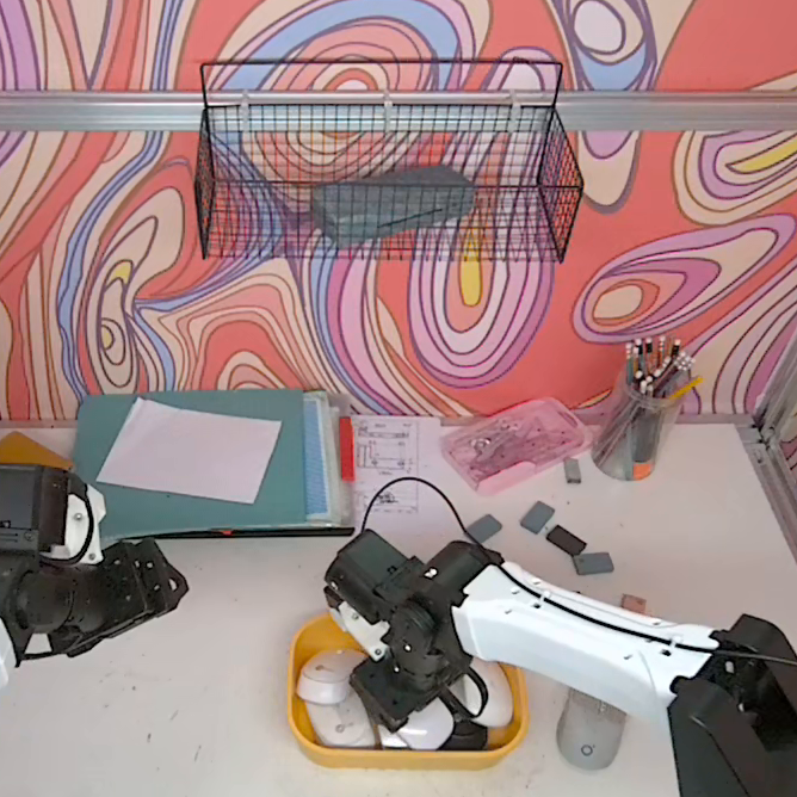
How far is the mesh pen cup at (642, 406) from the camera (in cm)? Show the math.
Physical size ~ 19.4 cm
Edges: (619, 478), (664, 335)
Size in the image = sqrt((664 - 619)**2 + (478 - 335)**2) = 150 px
Focal length ~ 870 px
Distance from the camera = focal length * physical size / size in the image = 870 * 19.4 / 150 = 112.5 cm
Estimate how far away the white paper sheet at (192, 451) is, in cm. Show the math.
Physical size ~ 21.5 cm
Edges: (114, 438), (271, 464)
Size in the image = sqrt((271 - 114)**2 + (464 - 438)**2) = 159 px
Distance from the camera = focal length * physical size / size in the image = 870 * 21.5 / 159 = 117.6 cm
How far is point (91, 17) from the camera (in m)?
0.860
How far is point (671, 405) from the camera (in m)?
1.078
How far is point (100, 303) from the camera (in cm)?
111.9
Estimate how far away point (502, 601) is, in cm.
62.2
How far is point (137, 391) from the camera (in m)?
1.217
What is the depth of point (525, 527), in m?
1.113
